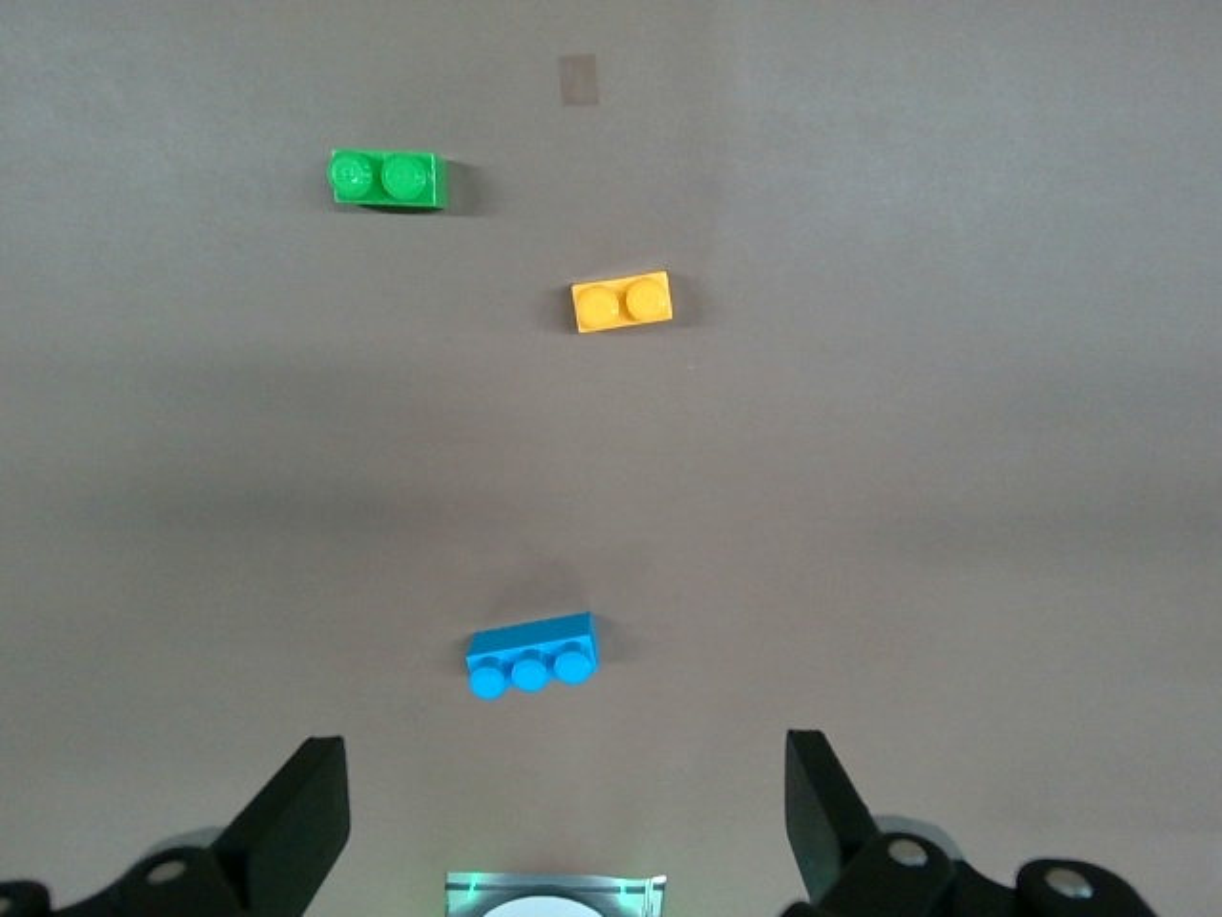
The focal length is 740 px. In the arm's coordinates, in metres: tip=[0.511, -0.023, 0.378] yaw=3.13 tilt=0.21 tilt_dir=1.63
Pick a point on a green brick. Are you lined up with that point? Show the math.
Green brick: at (367, 176)
Going straight down, the gripper lands at: (593, 393)
Gap right in the image ≈ -0.131 m
Gap up in the image ≈ 0.145 m
Image right, in the arm's axes = (cos(yaw), sin(yaw)) = (cos(3.13), sin(3.13)) = (-1.000, 0.012)
Image up, in the arm's axes = (-sin(yaw), cos(yaw)) = (-0.012, -1.000)
Move = gap right × image right + gap up × image up = -0.131 × (-1.000, 0.012) + 0.145 × (-0.012, -1.000) = (0.129, -0.147) m
New position = tip + move = (0.511, -0.023) + (0.129, -0.147) = (0.640, -0.170) m
Distance to move = √(0.129² + (-0.147)²) = 0.196 m
Lined up (within 0.02 m)? 0.196 ≥ 0.02, so no
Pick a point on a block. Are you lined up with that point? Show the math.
Block: at (531, 654)
Going straight down, the gripper lands at: (593, 393)
Gap right in the image ≈ -0.051 m
Gap up in the image ≈ -0.185 m
Image right, in the arm's axes = (cos(yaw), sin(yaw)) = (cos(3.13), sin(3.13)) = (-1.000, 0.012)
Image up, in the arm's axes = (-sin(yaw), cos(yaw)) = (-0.012, -1.000)
Move = gap right × image right + gap up × image up = -0.051 × (-1.000, 0.012) + (-0.185) × (-0.012, -1.000) = (0.053, 0.184) m
New position = tip + move = (0.511, -0.023) + (0.053, 0.184) = (0.564, 0.161) m
Distance to move = √(0.053² + 0.184²) = 0.191 m
Lined up (within 0.02 m)? 0.191 ≥ 0.02, so no
